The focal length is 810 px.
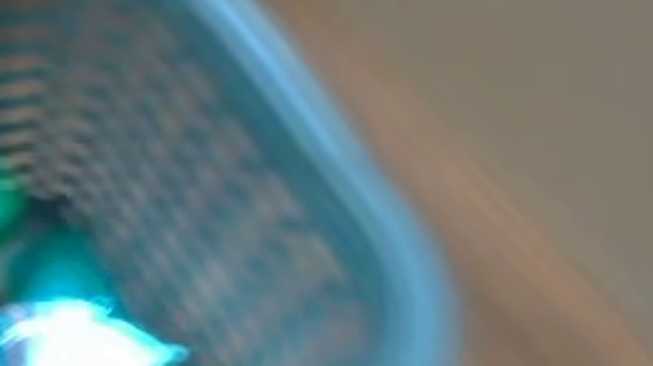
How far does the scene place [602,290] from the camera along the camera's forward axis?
71.0 cm

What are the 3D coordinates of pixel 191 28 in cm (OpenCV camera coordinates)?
(-5.7, -6.5, 34.0)

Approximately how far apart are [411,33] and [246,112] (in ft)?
1.327

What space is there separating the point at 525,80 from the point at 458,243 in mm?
150

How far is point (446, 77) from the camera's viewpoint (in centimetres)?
71.5

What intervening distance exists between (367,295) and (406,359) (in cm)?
3.7

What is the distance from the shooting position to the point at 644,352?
0.707 m

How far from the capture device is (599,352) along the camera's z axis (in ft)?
2.265

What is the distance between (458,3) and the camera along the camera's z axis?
0.667 m

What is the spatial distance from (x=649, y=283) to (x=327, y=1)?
382mm

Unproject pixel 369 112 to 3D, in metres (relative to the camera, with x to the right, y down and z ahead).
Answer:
(0.039, -0.064, 0.738)

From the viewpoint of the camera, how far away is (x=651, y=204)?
632 millimetres

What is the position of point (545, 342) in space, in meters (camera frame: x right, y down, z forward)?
(0.184, 0.134, 0.677)

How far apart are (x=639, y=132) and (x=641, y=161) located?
0.082ft

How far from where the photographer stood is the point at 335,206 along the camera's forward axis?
32.5 centimetres

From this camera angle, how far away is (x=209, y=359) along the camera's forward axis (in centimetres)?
49.5

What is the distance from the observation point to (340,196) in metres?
0.321
